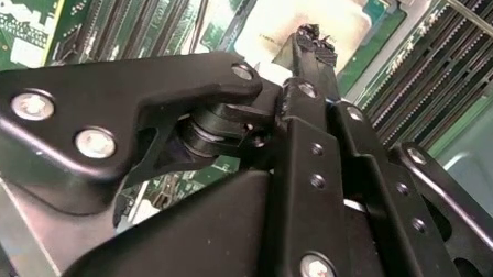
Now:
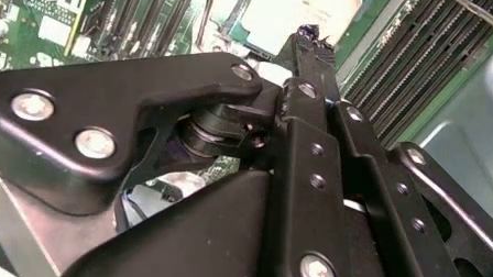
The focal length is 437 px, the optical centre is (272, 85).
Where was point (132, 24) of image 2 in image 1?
[114, 48]
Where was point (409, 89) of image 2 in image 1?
[422, 118]
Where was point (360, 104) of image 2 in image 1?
hidden
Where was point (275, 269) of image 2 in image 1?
on the gripper
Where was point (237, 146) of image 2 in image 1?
on the gripper
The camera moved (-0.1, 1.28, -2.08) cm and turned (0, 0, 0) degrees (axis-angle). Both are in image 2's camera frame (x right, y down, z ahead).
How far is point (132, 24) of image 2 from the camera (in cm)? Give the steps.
Same point in image 1: (114, 48)
Lens distortion: small
With the camera's turn undone = (114, 48) rotated by (0, 0, 0) degrees = (114, 48)
Shift in y = 48 − 24 = 24 px
Pixels from centre = 48 − 85 = -37 px
Depth = (focal length × move down − pixels from centre × move ahead) ÷ shift = (437 × 1.28 − (-37) × (-2.08)) ÷ 24 = (559.36 − 76.96) ÷ 24 = 482.4 ÷ 24 = 20.1 cm
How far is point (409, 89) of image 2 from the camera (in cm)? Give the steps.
Same point in image 1: (422, 118)
Lens distortion: small
With the camera's turn undone = (422, 118) rotated by (0, 0, 0) degrees = (422, 118)
Shift in y = 118 − 89 = 29 px
Pixels from centre = 118 − 85 = 33 px
Depth = (focal length × move down − pixels from centre × move ahead) ÷ shift = (437 × 1.28 − 33 × (-2.08)) ÷ 29 = (559.36 − (-68.64)) ÷ 29 = 628 ÷ 29 = 21.7 cm
